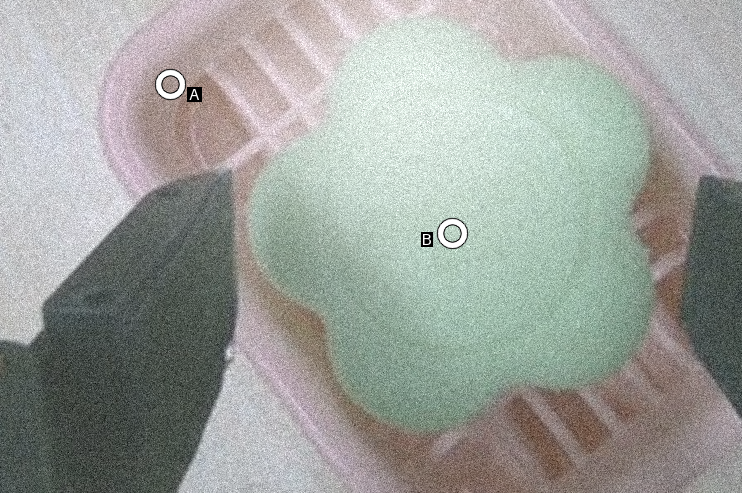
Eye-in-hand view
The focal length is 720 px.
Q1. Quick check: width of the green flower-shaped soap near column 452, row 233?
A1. Probably around 5.8 centimetres.

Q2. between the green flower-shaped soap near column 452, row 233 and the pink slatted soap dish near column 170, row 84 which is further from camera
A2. The pink slatted soap dish is more distant.

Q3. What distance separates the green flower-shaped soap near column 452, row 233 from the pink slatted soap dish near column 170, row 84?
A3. About 6.3 centimetres apart.

